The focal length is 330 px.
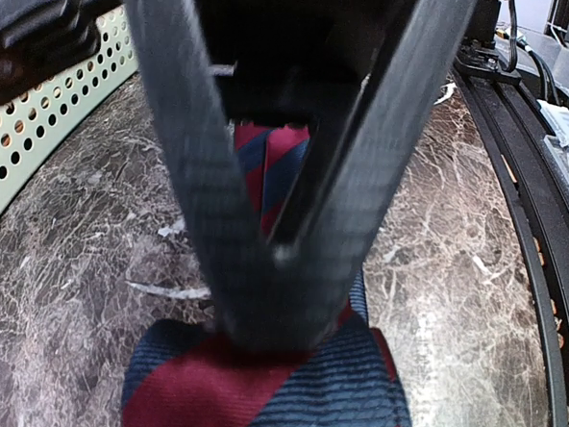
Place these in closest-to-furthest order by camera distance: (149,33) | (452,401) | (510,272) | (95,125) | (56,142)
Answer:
(149,33) < (452,401) < (510,272) < (56,142) < (95,125)

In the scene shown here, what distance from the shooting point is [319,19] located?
56 mm

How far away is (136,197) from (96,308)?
67 millimetres

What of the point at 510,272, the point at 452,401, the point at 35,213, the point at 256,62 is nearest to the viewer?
the point at 256,62

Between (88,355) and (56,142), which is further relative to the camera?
(56,142)

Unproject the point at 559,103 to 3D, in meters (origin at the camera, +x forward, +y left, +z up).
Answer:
(0.239, -0.277, 0.111)

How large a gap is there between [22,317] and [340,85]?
0.554 ft

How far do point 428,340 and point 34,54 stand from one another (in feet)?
0.531

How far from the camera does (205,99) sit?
0.137ft

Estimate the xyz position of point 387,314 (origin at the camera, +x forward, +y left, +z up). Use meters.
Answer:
(0.119, -0.040, -0.039)

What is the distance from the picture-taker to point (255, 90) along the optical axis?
7.9cm

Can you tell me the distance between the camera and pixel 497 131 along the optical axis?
0.664ft

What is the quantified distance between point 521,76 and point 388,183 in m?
0.327

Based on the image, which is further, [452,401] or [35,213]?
[35,213]

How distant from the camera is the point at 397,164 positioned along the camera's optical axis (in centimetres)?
4.6

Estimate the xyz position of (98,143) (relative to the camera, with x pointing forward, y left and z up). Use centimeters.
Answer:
(21.2, 13.6, 5.1)

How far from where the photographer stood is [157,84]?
41 millimetres

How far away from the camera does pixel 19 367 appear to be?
103mm

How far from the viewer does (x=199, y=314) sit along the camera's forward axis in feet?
0.403

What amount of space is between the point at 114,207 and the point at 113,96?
156 millimetres

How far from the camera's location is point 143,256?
14.3 centimetres

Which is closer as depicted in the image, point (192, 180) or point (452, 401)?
point (192, 180)

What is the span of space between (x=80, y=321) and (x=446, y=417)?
150 millimetres
